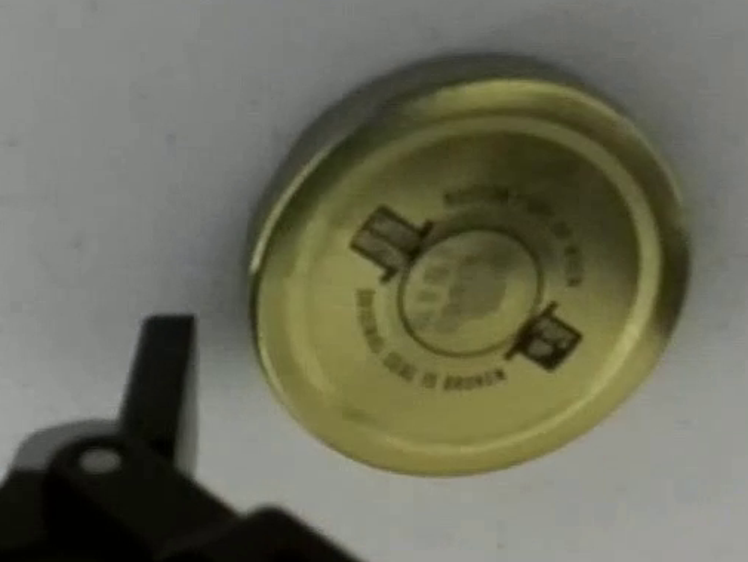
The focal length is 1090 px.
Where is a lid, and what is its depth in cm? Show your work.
Position in the image: (468, 249)
Opposite edges: (251, 265), (686, 265)
Apparent size = 686 - 251 = 435 px
True size ≈ 6.6 cm
Distance from the camera = focal length · true size / apparent size = 1090 · 6.6 / 435 = 16.5 cm
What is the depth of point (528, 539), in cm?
19.5
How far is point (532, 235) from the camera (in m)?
0.162
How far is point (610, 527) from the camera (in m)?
0.196
